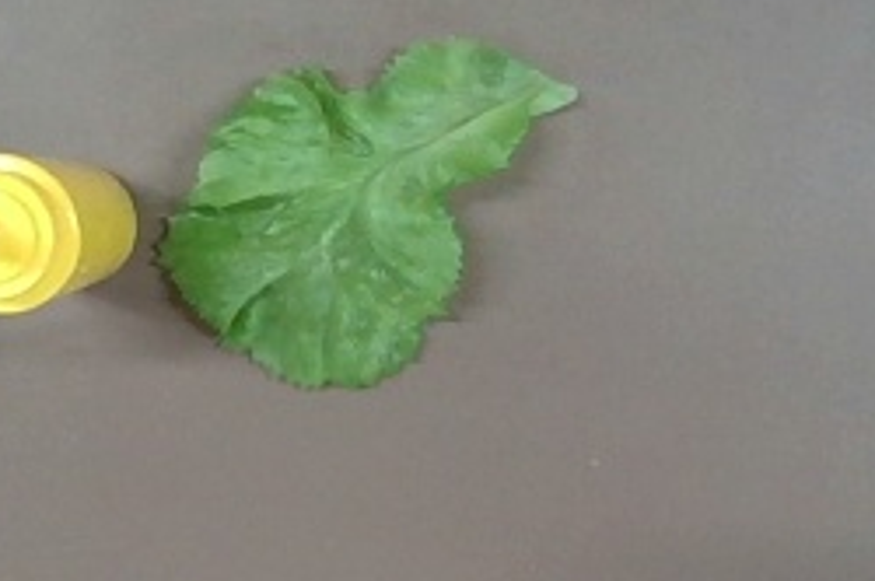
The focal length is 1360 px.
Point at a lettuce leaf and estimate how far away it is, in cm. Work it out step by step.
Pixel: (316, 250)
Edges: (249, 353), (440, 39)
Size in the image = sqrt((440 - 249)^2 + (353 - 39)^2) = 368 px
Actual size: about 14.3 cm
Depth = focal length * actual size / size in the image = 1360 * 14.3 / 368 = 52.8 cm
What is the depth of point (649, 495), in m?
0.567
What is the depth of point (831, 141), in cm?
53.8
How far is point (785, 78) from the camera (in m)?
0.534
